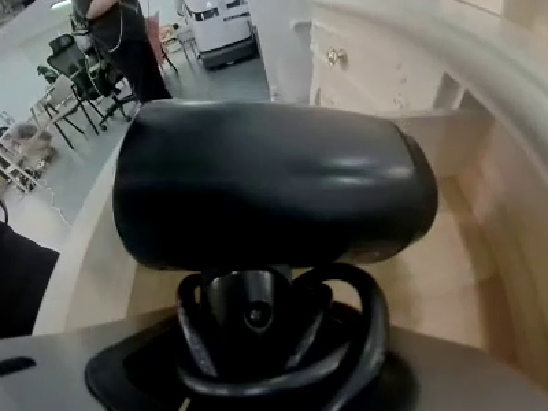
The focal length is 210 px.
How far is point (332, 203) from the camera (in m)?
0.068
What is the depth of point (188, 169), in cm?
6.5
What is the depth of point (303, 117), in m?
0.072
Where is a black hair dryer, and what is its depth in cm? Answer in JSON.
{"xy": [270, 182], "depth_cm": 6.6}
